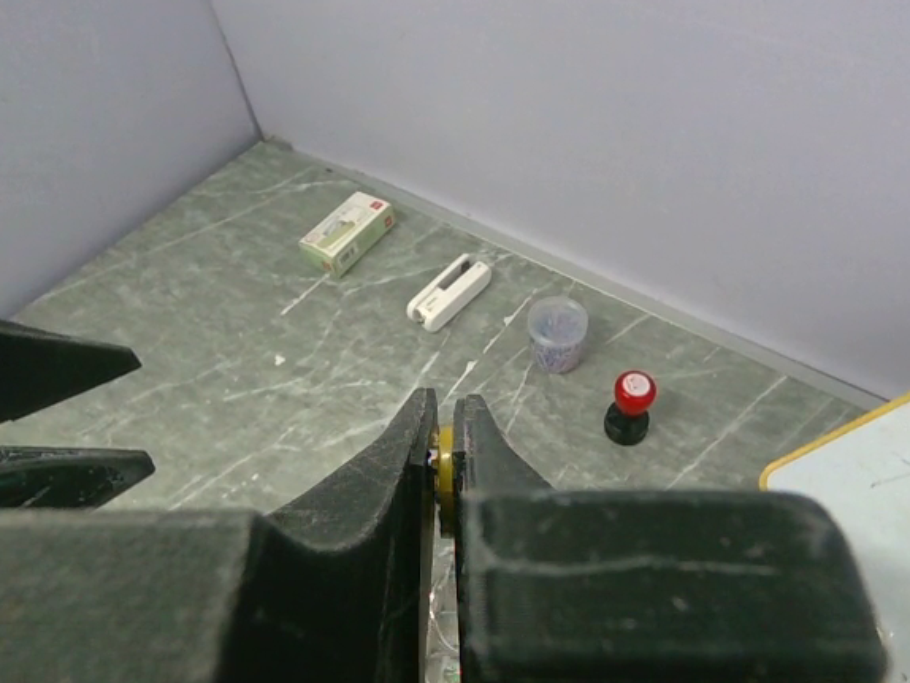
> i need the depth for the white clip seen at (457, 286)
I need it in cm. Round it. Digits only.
69
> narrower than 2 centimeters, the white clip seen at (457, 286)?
Nope
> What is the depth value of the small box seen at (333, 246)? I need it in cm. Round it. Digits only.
73
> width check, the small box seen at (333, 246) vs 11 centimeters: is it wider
Nope
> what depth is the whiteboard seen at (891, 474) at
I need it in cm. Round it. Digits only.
48
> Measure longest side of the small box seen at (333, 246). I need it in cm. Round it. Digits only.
11
